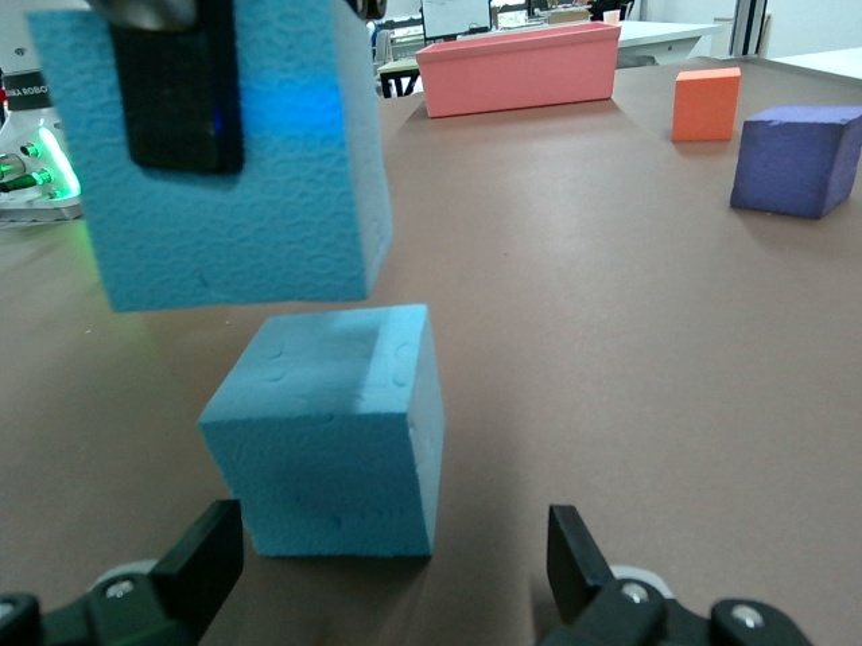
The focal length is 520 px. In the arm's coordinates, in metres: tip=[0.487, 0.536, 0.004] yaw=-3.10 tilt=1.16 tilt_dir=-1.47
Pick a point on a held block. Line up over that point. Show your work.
Held block: at (271, 202)
Where the gripper would land: (400, 514)
Error right in the image ~ -0.011 m
Error up in the image ~ -0.001 m
Image right, in the arm's axes = (cos(yaw), sin(yaw)) = (cos(-3.10), sin(-3.10)) = (-0.999, -0.042)
Image up, in the arm's axes = (-sin(yaw), cos(yaw)) = (0.042, -0.999)
Move = error right * image right + error up * image up = -0.011 * (-0.999, -0.042) + (-0.001) * (0.042, -0.999) = (0.011, 0.001) m
Target = tip + move = (0.487, 0.536) + (0.011, 0.001) = (0.498, 0.537) m
Distance to move = sqrt(0.011**2 + 0.001**2) = 0.011 m
Lined up before the move (within 0.02 m)? 0.011 < 0.02, so yes
